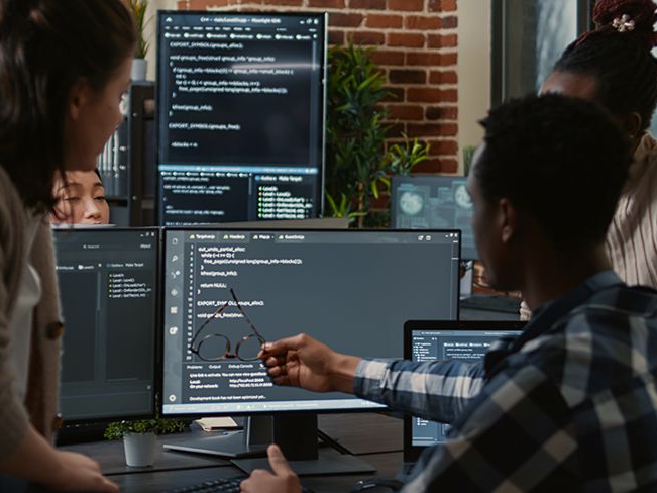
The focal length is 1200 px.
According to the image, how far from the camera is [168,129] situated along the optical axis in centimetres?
447

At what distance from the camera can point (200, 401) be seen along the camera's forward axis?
6.97 feet

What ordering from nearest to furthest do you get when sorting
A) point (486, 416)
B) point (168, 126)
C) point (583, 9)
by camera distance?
point (486, 416), point (168, 126), point (583, 9)

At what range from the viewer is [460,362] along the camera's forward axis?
6.15 ft

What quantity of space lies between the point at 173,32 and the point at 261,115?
45cm

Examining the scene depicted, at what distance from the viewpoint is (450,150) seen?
634cm

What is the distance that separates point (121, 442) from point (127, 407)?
7.4 inches

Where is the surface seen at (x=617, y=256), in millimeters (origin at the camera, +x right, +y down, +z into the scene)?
(514, 17, 2145)

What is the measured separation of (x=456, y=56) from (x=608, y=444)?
5.32 meters

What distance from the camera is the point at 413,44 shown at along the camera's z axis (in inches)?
248

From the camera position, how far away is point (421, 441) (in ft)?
6.94

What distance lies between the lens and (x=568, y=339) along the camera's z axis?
119 centimetres

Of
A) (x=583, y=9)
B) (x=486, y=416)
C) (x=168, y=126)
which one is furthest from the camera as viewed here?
(x=583, y=9)

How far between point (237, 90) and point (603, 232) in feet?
11.0

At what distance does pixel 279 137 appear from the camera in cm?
453

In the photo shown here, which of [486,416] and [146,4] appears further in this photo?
[146,4]

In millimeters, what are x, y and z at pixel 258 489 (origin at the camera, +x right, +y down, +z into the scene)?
(-89, 311, 1544)

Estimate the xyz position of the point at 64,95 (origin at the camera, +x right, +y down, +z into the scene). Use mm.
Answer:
(-290, -166, 1320)

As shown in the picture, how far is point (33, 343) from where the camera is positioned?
1466mm

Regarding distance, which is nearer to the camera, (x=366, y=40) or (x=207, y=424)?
(x=207, y=424)

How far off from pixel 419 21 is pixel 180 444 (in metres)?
4.39

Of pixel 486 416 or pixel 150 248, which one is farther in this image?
pixel 150 248

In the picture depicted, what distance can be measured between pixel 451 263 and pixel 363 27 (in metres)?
4.08
